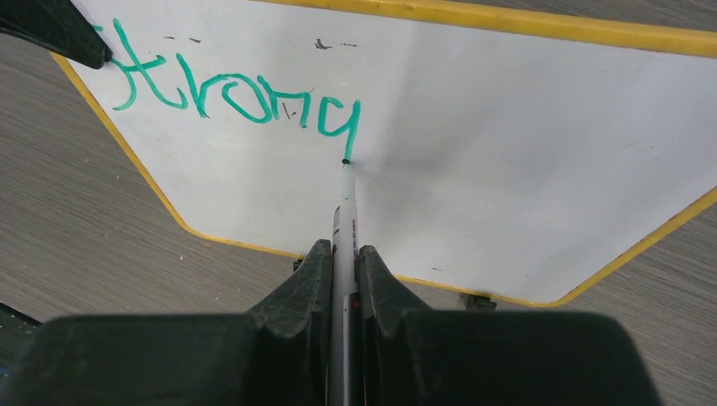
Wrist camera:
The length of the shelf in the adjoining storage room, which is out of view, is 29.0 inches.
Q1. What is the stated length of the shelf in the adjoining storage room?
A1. The stated length of the shelf is 29.0 inches.

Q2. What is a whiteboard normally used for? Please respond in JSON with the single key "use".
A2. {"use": "writing or drawing with erasable markers"}

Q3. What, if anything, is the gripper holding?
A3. The gripper is holding a white marker.

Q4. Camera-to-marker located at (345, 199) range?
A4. Depth: 0.156 m.

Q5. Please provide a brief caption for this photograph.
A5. Robotic gripper writing on a whiteboard

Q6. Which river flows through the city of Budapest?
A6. The Danube

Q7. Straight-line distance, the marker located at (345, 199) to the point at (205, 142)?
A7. About 0.093 m, straight-line.

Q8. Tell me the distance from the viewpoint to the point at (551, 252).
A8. 0.212 m.

